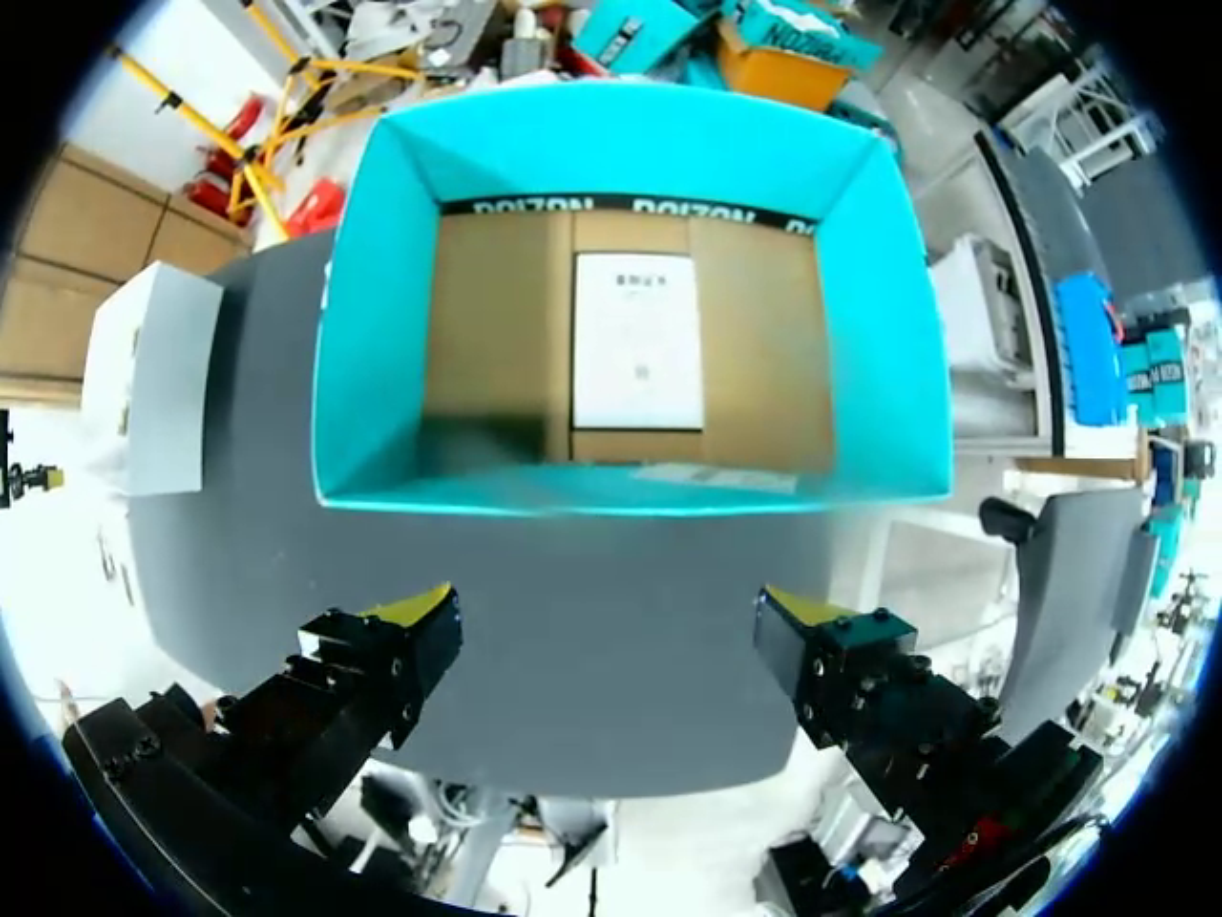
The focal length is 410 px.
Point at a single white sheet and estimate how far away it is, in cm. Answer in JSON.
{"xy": [638, 341], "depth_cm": 34.5}
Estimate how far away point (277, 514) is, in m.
0.34
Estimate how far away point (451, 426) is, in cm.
34.4
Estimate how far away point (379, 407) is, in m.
0.26
